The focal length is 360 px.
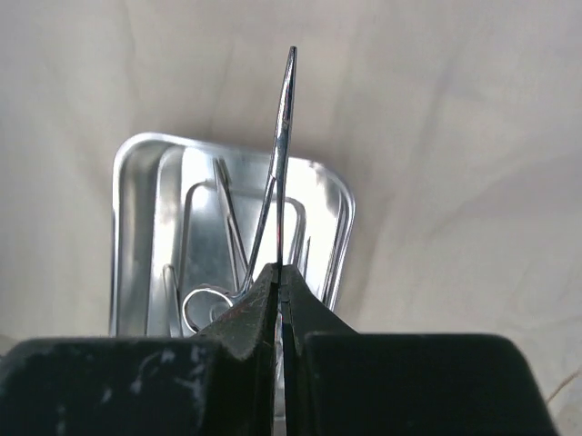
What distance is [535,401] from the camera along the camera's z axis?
32mm

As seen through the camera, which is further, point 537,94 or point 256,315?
point 537,94

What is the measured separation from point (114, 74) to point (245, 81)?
0.10 metres

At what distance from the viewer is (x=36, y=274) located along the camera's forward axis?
314 mm

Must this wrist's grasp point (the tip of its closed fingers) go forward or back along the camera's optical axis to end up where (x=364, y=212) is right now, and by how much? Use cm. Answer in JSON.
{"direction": "forward", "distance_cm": 10.6}

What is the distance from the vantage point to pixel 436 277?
25.8 cm

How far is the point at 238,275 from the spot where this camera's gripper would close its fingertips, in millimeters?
141

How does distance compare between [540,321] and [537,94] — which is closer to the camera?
[537,94]

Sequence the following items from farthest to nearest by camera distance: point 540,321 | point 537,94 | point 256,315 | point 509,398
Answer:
point 540,321 → point 537,94 → point 256,315 → point 509,398

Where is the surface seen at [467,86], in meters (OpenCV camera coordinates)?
(0.113, -0.086, 0.226)

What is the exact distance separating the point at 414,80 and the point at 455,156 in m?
0.06

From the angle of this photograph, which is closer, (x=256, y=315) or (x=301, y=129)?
(x=256, y=315)

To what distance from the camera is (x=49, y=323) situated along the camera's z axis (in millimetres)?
325

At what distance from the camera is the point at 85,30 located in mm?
256

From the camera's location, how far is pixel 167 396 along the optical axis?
0.03m

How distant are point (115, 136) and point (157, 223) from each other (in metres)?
0.07

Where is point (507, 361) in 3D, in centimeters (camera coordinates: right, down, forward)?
(2.0, 1.3, 3.3)

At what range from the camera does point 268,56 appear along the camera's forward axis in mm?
241

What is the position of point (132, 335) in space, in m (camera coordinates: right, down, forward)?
(-0.134, 0.097, 0.298)

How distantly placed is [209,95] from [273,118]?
0.05 m

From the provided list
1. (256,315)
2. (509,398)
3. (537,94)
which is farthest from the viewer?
(537,94)

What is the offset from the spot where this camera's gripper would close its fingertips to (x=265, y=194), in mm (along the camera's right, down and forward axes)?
(-15, -39, 113)

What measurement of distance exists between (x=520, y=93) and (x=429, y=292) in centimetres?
14.6

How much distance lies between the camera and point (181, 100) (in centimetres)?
25.7

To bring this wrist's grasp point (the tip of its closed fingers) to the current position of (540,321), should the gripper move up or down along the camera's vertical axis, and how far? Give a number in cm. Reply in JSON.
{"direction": "down", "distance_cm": 5.2}

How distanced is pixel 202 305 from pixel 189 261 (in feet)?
0.13

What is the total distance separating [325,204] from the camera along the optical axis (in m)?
0.26
